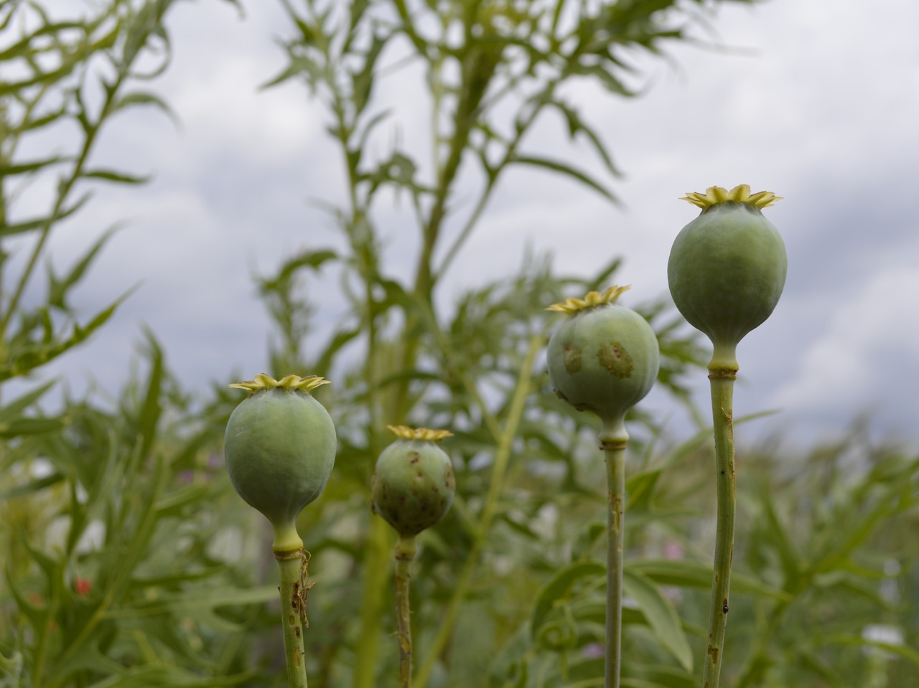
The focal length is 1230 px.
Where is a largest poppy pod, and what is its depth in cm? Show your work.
Pixel: (281, 449)
Edge pixels: (281, 379), (281, 549)
Apparent size = 549 - 379 = 170 px
Actual size ≈ 5.7 cm
Depth = focal length * actual size / apparent size = 1230 * 5.7 / 170 = 41.2 cm
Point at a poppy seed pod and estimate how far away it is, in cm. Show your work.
Pixel: (728, 266)
Edge pixels: (719, 366), (735, 187)
Apparent size = sqrt((735 - 719)^2 + (366 - 187)^2) = 180 px
Actual size ≈ 6.2 cm
Depth = focal length * actual size / apparent size = 1230 * 6.2 / 180 = 42.4 cm
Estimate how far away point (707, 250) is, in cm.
42.3
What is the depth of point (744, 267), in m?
0.42
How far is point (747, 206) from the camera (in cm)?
43.1
